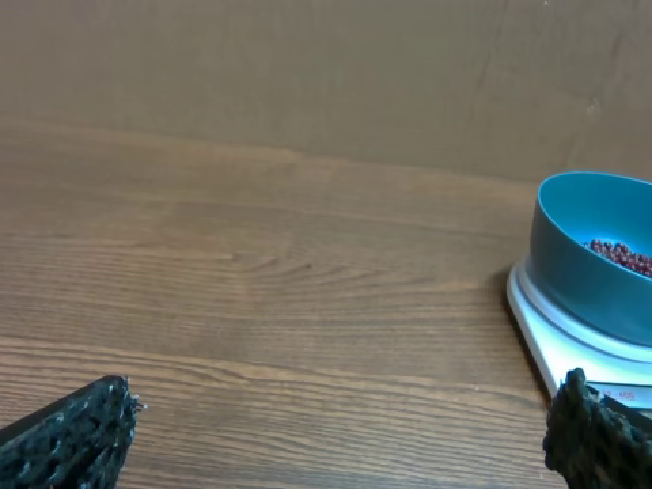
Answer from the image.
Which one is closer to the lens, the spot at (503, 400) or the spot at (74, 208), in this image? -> the spot at (503, 400)
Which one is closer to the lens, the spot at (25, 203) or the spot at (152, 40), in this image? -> the spot at (25, 203)
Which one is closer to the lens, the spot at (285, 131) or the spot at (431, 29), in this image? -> the spot at (431, 29)
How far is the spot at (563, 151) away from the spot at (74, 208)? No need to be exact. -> 59 cm
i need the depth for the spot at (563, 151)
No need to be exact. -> 58 cm
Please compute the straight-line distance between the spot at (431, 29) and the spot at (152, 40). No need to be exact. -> 34 cm
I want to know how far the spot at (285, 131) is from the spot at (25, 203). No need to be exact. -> 31 cm
